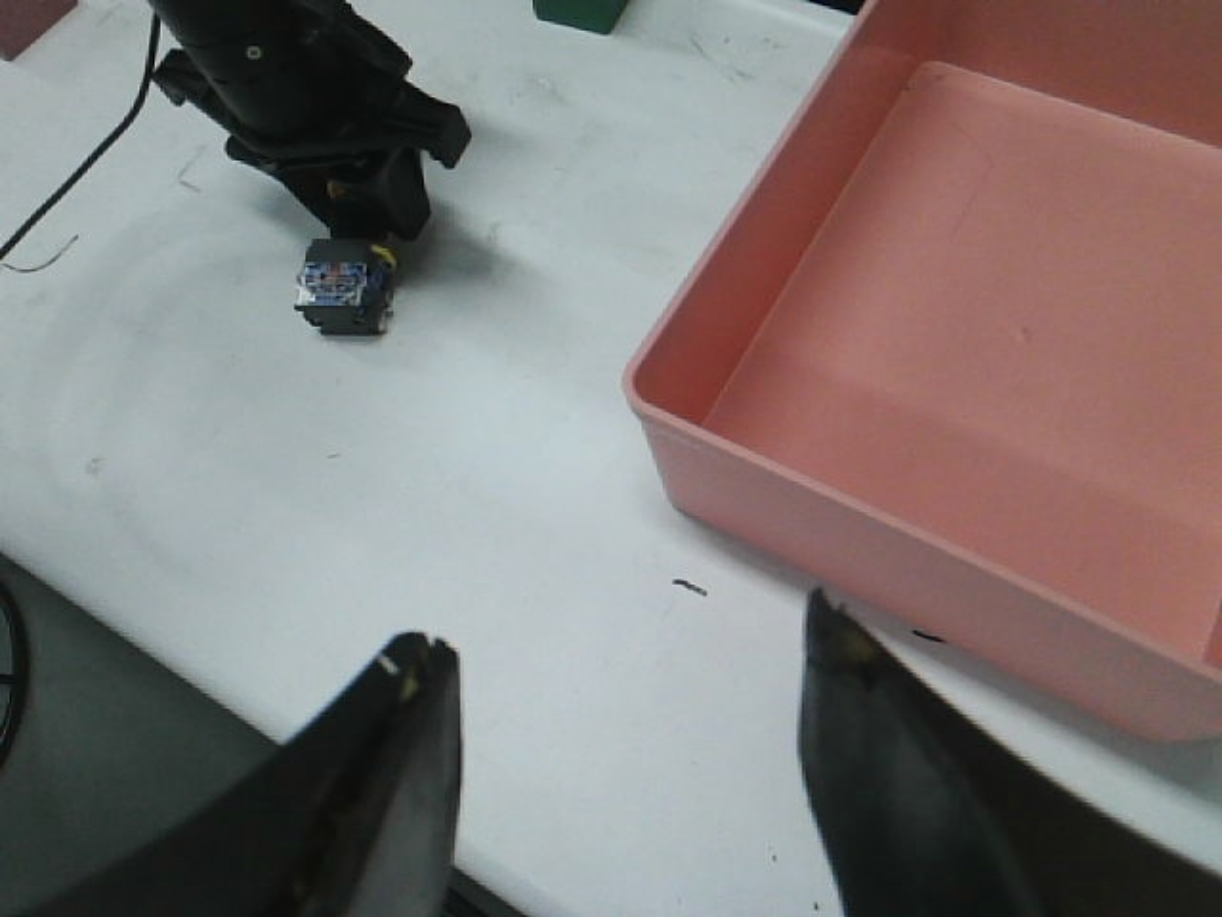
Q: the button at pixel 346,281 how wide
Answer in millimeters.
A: about 44 mm
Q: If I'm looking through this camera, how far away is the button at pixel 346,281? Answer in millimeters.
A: about 454 mm
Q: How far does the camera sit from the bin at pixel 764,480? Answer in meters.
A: about 0.321 m
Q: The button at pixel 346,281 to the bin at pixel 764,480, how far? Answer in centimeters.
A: about 24.1 cm
